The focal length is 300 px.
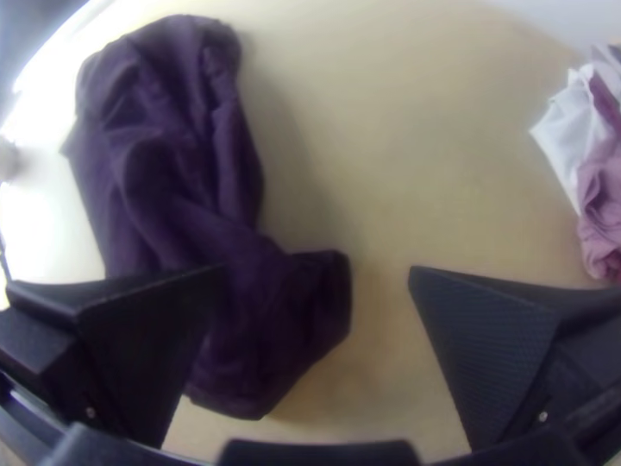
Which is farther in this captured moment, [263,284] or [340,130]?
[340,130]

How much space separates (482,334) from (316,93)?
264 mm

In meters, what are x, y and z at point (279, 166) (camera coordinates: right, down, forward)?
(-0.027, -0.057, 0.247)

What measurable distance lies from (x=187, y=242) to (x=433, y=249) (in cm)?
17.4

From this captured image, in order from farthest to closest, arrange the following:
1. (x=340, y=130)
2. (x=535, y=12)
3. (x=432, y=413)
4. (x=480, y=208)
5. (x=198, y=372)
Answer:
1. (x=535, y=12)
2. (x=340, y=130)
3. (x=480, y=208)
4. (x=432, y=413)
5. (x=198, y=372)

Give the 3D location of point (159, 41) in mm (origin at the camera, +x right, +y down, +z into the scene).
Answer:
(-183, -217, 261)

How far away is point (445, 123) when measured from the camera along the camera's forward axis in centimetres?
24.0

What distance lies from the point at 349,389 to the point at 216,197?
0.542ft

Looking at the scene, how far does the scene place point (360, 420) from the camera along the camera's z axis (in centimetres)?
18.0

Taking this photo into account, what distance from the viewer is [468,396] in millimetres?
69

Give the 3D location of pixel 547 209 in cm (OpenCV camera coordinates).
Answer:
(21.1, -1.4, 20.3)

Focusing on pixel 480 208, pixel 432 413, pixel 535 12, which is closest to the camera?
pixel 432 413

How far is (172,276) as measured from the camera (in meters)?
0.07

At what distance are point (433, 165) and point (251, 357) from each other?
0.20 meters

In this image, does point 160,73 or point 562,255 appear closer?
point 562,255

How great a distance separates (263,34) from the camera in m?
0.31

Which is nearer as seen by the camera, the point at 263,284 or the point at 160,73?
the point at 263,284

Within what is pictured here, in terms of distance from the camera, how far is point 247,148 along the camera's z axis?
22.1cm

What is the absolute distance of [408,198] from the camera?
0.736 feet

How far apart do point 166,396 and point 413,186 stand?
0.715ft

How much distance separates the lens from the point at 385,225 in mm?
220

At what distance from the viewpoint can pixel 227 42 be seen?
286 mm

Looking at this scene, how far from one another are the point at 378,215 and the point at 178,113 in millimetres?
201
